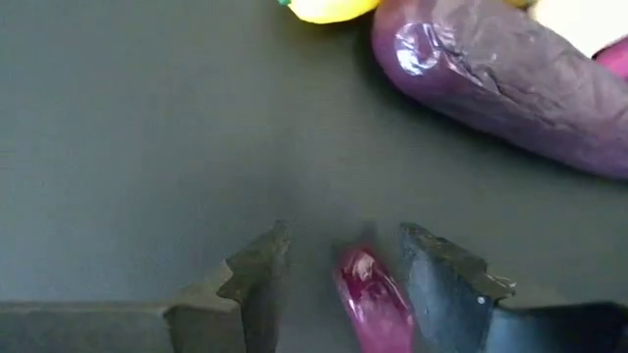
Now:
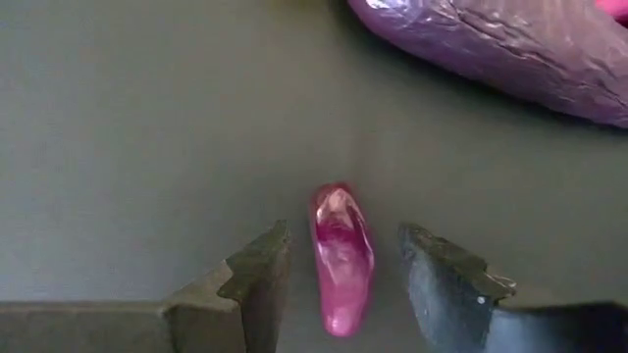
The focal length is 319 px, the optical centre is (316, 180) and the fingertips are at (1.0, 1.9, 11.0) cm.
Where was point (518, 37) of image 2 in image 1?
[555, 110]
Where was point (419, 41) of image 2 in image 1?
[447, 102]
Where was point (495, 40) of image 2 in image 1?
[531, 112]
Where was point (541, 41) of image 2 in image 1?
[576, 115]
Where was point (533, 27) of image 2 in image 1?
[568, 102]
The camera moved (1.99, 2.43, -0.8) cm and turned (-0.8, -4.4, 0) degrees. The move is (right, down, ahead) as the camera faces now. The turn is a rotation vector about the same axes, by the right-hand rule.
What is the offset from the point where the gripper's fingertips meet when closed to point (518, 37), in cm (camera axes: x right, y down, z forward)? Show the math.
In image 1: (555, 110)
Lens distortion: small
With the camera's turn undone = (555, 110) rotated by (0.8, 4.4, 0) degrees = (597, 101)
Disparity in x = 597 − 518 = 79 px
Pixels from centre = 597 − 316 = 281 px
Depth = (focal length × move right − pixels from centre × move ahead) ÷ disparity = (319 × 1.99 − 281 × (-0.8)) ÷ 79 = (634.81 − (-224.8)) ÷ 79 = 859.61 ÷ 79 = 10.9 cm
Right of the camera ≈ 7.0 cm
Down from the camera ≈ -5.0 cm
Offset = (right, down, depth) − fingertips = (7.0, -5.0, 10.9) − (1.0, 1.9, 11.0) = (6.0, -6.9, -0.1) cm
If I closed now, would that point be between the fingertips? no
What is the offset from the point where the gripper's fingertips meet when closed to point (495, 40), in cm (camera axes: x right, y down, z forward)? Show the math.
In image 1: (531, 112)
Lens distortion: small
With the camera's turn undone = (531, 112) rotated by (0.8, 4.4, 0) degrees = (569, 103)
Disparity in x = 569 − 495 = 74 px
Pixels from centre = 569 − 316 = 253 px
Depth = (focal length × move right − pixels from centre × move ahead) ÷ disparity = (319 × 1.99 − 253 × (-0.8)) ÷ 74 = (634.81 − (-202.4)) ÷ 74 = 837.21 ÷ 74 = 11.3 cm
Right of the camera = (x − centre x) × depth ÷ focal length = (495 − 316) × 11.3 ÷ 319 = 6.3 cm
Down from the camera = (y − centre y) × depth ÷ focal length = (40 − 180) × 11.3 ÷ 319 = -5.0 cm
Offset = (right, down, depth) − fingertips = (6.3, -5.0, 11.3) − (1.0, 1.9, 11.0) = (5.3, -6.9, 0.3) cm
If I closed now, would that point be between the fingertips? no
